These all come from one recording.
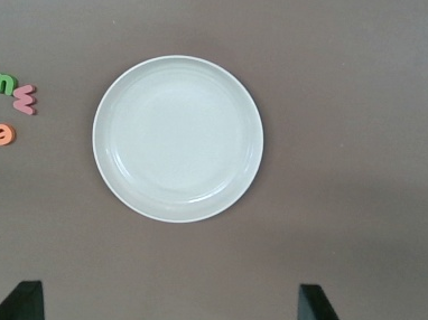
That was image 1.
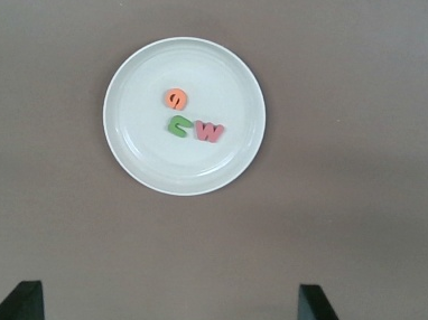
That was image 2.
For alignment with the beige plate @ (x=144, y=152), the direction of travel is left.
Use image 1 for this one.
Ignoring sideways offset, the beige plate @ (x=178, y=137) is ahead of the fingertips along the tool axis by 36.5cm.
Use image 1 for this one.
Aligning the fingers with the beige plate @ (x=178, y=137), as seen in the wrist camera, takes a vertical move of 1.5cm up.
